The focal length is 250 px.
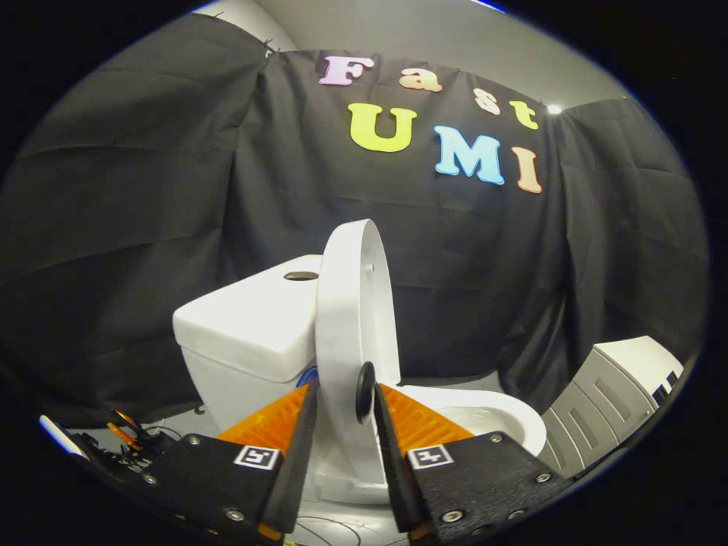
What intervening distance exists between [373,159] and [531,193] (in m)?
0.820

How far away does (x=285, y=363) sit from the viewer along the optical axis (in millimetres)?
156

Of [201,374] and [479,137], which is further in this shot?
[479,137]

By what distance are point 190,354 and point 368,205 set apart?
2.932ft

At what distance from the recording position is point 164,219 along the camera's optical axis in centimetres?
61.6

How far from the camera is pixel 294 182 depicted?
0.914 metres

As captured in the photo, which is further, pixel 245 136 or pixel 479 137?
pixel 479 137

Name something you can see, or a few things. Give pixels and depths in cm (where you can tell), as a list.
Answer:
- open bowl [503,418]: 40.3 cm
- tank [245,326]: 17.2 cm
- round dark flush button [300,276]
- small dark bumper [364,391]

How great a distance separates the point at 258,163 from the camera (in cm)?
87.6

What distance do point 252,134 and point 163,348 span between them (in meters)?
1.057

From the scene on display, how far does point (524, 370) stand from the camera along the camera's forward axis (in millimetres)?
994

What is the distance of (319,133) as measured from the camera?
898mm

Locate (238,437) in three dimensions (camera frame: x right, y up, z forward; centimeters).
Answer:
(-5.3, -8.0, 7.3)

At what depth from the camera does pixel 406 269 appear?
99.3cm

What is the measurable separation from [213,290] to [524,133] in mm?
1806

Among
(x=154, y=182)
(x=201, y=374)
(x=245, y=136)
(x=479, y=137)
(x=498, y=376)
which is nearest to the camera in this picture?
(x=201, y=374)

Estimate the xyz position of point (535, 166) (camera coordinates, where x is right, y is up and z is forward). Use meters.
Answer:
(0.932, 0.667, 0.985)

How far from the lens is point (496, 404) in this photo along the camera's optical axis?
435mm
